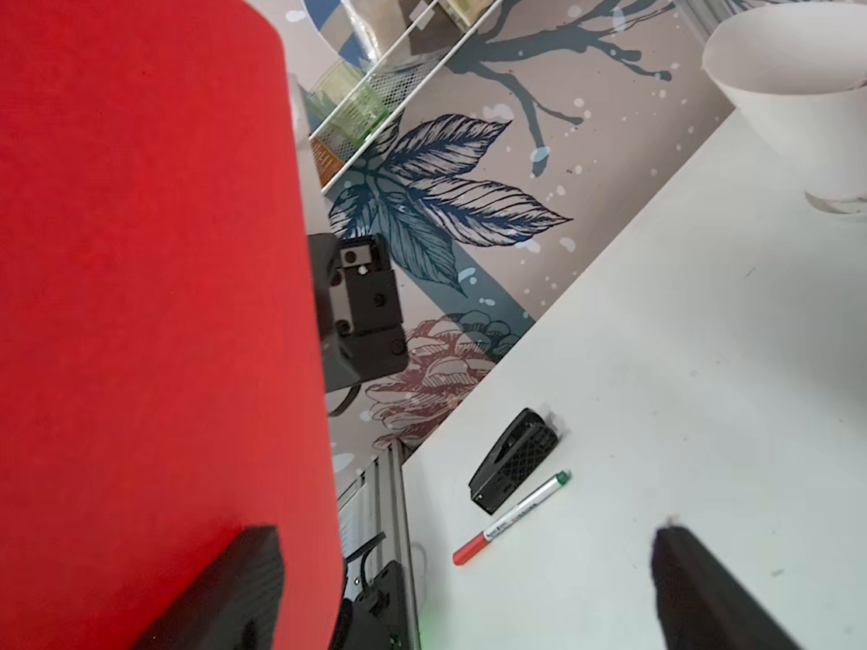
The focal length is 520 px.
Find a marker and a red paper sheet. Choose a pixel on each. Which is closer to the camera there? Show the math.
Marker: pixel (548, 488), depth ≈ 49.4 cm
Red paper sheet: pixel (108, 269), depth ≈ 7.4 cm
Compare the depths: 7.4 < 49.4
Closer to the camera: red paper sheet
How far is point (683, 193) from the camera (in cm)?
67.7
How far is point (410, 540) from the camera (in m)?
0.614
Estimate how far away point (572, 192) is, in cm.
78.5
